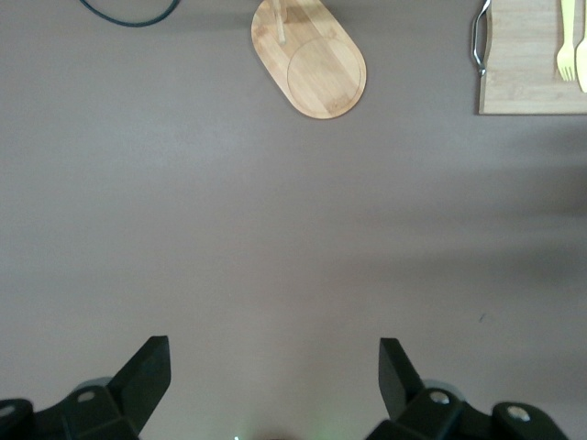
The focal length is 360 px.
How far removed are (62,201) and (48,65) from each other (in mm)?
227

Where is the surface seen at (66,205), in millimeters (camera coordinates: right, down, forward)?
(-405, -32, 622)

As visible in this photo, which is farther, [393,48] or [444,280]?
[444,280]

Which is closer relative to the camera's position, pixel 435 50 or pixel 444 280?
pixel 435 50

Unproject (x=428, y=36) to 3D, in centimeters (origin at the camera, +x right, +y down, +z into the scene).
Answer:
(21.6, -30.6, 57.5)

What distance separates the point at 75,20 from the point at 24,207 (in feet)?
1.083

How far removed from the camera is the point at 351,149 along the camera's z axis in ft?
1.978

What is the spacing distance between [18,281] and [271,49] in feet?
2.004

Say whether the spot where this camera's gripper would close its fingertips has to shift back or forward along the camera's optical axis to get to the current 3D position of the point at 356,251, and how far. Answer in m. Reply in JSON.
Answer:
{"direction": "forward", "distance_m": 0.463}

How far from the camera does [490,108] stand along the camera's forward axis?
1.889 ft

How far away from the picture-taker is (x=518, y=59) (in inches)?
22.15

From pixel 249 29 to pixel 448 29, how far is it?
32.4 centimetres

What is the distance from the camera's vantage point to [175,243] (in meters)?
0.629

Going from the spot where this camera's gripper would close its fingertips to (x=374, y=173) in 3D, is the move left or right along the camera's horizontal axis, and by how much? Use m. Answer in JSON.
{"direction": "right", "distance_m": 0.144}

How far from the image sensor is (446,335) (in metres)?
0.646

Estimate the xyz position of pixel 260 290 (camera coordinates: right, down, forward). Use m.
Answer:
(-0.065, 0.119, 0.638)

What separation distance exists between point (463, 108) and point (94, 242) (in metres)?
0.680

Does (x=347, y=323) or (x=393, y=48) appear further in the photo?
(x=347, y=323)

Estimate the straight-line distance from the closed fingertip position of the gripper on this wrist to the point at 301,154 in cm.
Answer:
47.7

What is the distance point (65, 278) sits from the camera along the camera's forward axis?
64.0cm

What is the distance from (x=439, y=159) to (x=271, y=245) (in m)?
0.323

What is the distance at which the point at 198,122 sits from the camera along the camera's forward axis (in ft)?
1.968

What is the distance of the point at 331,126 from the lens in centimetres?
59.8

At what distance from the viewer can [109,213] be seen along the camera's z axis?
623 millimetres

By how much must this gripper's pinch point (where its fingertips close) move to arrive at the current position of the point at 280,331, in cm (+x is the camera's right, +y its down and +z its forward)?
(-1.9, 13.5, 48.5)
